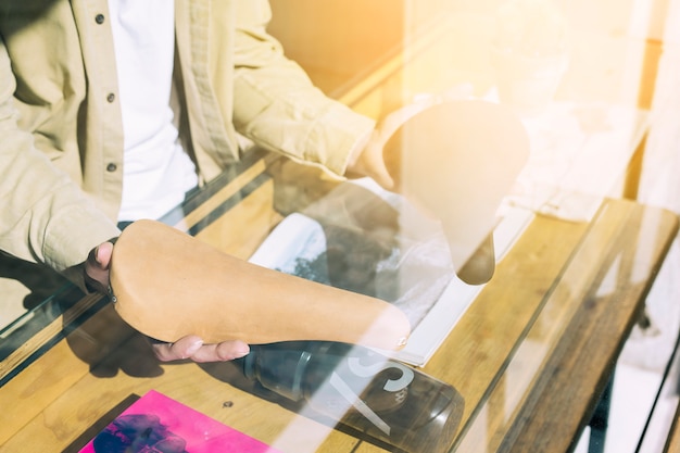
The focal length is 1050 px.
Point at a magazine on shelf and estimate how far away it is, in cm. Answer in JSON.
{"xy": [382, 258], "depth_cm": 108.1}
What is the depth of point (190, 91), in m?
1.249
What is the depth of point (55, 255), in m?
1.015
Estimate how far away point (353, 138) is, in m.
1.200
